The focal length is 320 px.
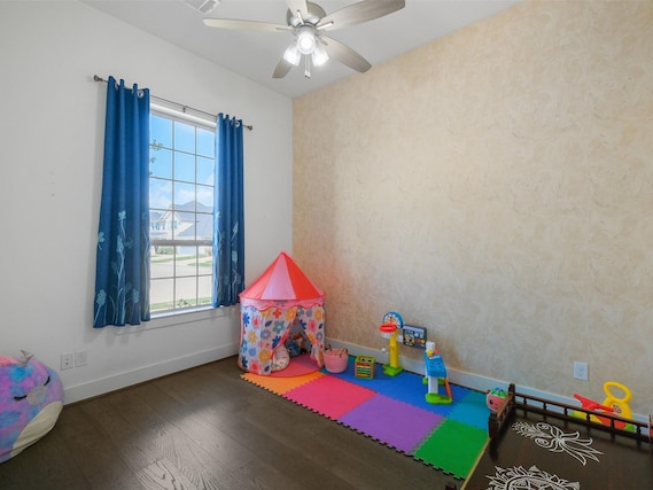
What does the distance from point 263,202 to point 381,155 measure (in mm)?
1429

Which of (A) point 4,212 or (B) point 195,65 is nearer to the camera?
(A) point 4,212

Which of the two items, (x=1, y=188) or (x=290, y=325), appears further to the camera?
(x=290, y=325)

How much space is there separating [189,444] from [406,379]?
1790 millimetres

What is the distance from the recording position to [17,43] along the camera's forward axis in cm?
211

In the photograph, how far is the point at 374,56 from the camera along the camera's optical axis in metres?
3.08

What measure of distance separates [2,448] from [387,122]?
357cm

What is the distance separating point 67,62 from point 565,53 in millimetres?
3531

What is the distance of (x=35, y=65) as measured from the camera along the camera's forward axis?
2.18 meters

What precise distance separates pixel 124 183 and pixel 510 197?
2991 millimetres

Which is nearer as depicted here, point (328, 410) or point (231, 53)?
point (328, 410)

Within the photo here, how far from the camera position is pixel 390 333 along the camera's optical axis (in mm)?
2879

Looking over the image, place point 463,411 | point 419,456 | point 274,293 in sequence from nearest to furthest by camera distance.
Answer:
point 419,456 → point 463,411 → point 274,293

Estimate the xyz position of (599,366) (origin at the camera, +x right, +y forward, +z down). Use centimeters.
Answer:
(180, 214, 80)

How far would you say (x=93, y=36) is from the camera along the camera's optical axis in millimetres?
2428

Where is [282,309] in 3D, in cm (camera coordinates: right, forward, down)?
(-40, 293, 59)

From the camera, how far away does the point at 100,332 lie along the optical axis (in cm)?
248

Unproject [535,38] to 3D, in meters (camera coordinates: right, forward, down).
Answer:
(1.51, 2.34, -1.49)

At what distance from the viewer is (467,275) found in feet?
8.73

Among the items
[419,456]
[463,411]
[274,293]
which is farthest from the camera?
[274,293]

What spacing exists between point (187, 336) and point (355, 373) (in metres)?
1.61

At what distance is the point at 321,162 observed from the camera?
3.68 m

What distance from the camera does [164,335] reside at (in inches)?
113
